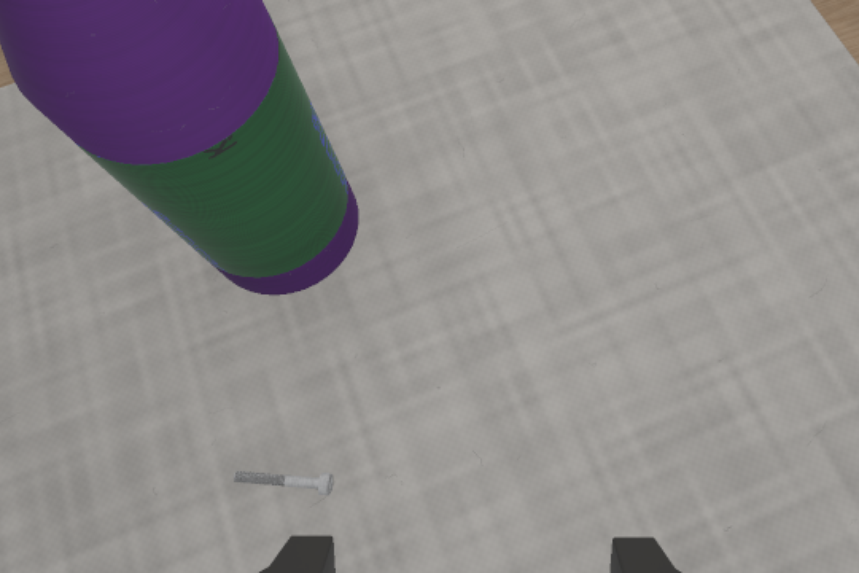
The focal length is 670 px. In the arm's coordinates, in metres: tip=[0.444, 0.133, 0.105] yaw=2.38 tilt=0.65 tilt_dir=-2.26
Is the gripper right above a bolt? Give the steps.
Bolt: pixel (288, 481)
Where the gripper would land if lowered vertically: (478, 559)
Gap right in the image ≈ -0.050 m
Gap up in the image ≈ 0.019 m
Image right, in the arm's axes = (cos(yaw), sin(yaw)) = (cos(2.38), sin(2.38)) = (-0.724, 0.690)
Image up, in the arm's axes = (-sin(yaw), cos(yaw)) = (-0.690, -0.724)
Move = gap right × image right + gap up × image up = -0.050 × (-0.724, 0.690) + 0.019 × (-0.690, -0.724) = (0.023, -0.048) m
New position = tip + move = (0.444, 0.133) + (0.023, -0.048) = (0.467, 0.085) m
Distance to move = √(0.023² + (-0.048)²) = 0.053 m
Lined up (within 0.02 m)? 0.053 ≥ 0.02, so no
